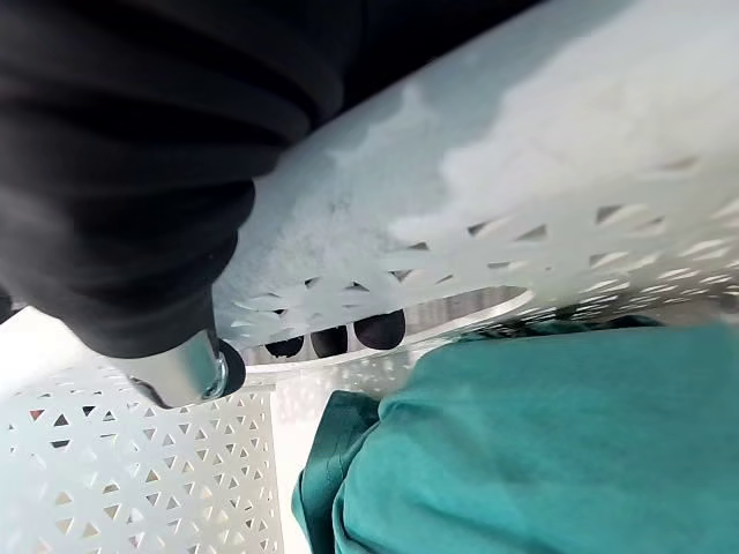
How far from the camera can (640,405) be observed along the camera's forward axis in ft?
0.398

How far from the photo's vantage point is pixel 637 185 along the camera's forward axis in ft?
0.189

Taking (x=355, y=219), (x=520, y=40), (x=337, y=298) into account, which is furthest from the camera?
(x=337, y=298)

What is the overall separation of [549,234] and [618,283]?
6.2 centimetres

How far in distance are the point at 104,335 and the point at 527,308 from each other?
12.5 centimetres

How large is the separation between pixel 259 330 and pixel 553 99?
0.104m

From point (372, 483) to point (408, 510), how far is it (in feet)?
0.061

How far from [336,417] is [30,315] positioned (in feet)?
0.500

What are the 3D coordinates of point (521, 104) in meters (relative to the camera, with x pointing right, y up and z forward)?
(0.021, 0.024, 0.044)

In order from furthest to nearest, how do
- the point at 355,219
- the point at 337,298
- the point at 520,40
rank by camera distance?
the point at 337,298
the point at 355,219
the point at 520,40

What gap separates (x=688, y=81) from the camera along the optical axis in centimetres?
4.1

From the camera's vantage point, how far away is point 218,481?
0.225 meters

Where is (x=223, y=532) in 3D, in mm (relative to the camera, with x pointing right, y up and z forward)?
(-87, -153, 221)

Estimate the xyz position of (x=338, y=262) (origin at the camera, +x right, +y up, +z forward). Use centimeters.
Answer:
(-0.5, 0.7, 7.9)

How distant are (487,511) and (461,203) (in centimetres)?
11.5

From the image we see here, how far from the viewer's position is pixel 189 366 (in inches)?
3.29

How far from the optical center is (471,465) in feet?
0.418

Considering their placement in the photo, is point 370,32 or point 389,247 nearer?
point 370,32

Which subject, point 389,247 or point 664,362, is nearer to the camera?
point 389,247

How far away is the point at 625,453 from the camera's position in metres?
0.116

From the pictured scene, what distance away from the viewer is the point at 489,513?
122 mm

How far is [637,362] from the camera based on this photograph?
5.00 inches
